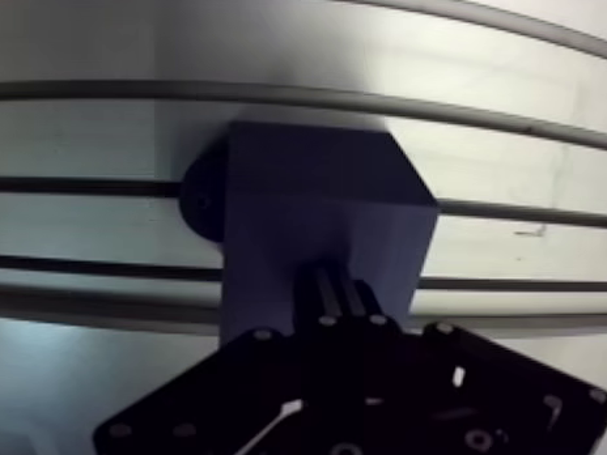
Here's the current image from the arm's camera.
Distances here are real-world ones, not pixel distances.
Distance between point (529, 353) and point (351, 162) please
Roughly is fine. 207 mm
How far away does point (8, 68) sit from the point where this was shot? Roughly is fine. 191 mm
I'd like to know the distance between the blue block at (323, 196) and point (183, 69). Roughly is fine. 89 mm
